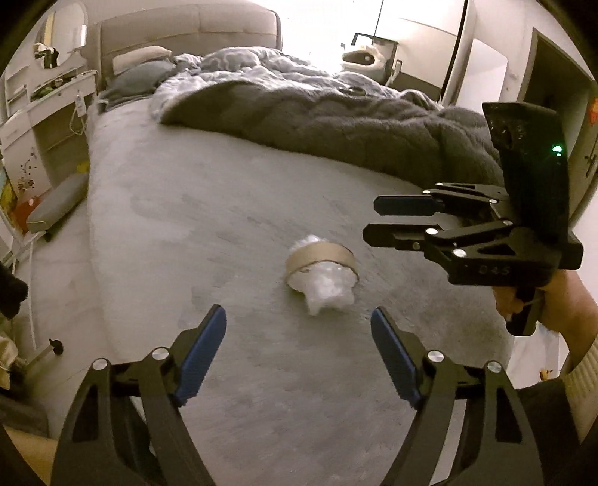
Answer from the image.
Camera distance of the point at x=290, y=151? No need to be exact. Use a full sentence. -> Measured from the camera, the point at x=290, y=151 is 14 inches away.
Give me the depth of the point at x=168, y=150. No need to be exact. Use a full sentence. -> The point at x=168, y=150 appears at a camera distance of 13 inches.
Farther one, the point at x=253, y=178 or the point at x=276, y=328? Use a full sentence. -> In terms of distance to the camera, between the point at x=253, y=178 and the point at x=276, y=328 the larger belongs to the point at x=253, y=178.
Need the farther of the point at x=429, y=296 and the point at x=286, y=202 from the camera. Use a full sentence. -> Between the point at x=429, y=296 and the point at x=286, y=202, the greater distance from the camera belongs to the point at x=286, y=202.
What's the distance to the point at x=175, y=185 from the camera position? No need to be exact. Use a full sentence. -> The depth of the point at x=175, y=185 is 10 inches.
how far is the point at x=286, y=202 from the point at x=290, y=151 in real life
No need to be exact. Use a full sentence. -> The point at x=290, y=151 and the point at x=286, y=202 sit about 5 inches from each other.
